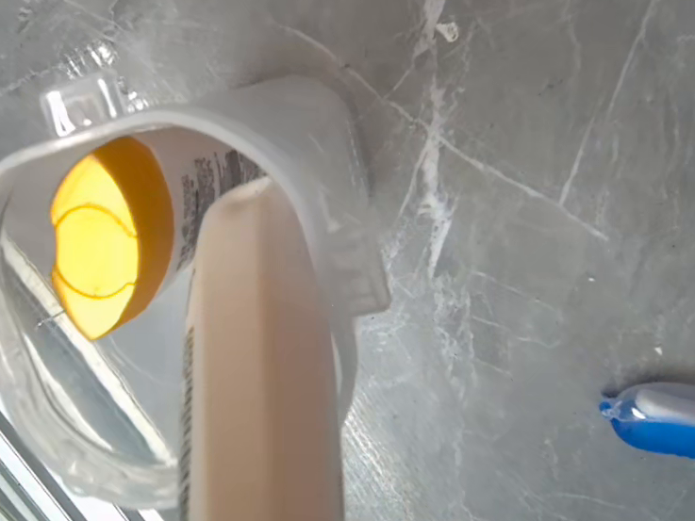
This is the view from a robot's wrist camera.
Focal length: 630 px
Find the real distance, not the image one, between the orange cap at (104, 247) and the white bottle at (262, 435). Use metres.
About 0.070m.
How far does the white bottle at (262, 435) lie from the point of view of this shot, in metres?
It's 0.081m away.
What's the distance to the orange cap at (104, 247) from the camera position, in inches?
Looks like 5.4in.
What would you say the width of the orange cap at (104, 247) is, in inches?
Probably around 1.0in.
